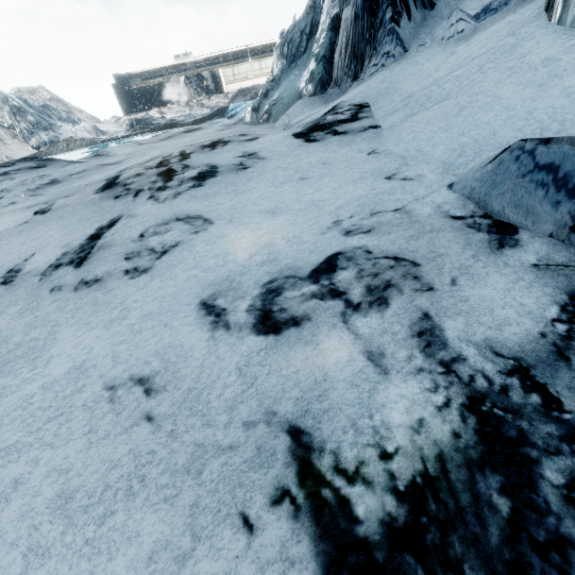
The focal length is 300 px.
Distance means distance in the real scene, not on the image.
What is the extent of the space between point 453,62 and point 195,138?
10361 mm

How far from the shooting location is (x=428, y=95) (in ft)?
17.6

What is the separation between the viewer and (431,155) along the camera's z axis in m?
3.75

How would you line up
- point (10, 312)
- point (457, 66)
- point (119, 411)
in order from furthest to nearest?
point (457, 66)
point (10, 312)
point (119, 411)

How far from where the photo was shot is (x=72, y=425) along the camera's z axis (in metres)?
1.61

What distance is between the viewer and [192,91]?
45.4m

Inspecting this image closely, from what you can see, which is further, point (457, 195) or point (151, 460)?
point (457, 195)

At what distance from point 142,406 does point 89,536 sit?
556 millimetres

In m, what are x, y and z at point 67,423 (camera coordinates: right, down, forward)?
(-1.20, 0.74, 1.63)

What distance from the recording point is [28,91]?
32781mm

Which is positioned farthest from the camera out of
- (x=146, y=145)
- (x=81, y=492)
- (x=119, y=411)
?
(x=146, y=145)

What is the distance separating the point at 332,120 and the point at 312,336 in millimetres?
5890

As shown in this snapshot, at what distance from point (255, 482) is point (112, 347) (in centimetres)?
142

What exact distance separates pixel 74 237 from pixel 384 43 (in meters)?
8.64

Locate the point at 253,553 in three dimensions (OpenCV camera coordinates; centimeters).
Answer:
(-12, 92, 104)

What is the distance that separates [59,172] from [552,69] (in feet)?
42.5

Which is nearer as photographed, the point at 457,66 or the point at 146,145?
the point at 457,66

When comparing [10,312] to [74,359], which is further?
[10,312]

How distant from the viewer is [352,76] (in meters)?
9.08

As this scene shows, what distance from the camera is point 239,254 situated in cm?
275

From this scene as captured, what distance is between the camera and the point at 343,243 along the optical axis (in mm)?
2455

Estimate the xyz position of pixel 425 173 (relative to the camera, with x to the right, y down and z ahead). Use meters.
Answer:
(1.54, -1.28, 3.42)

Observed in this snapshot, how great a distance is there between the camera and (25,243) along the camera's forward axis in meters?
4.45
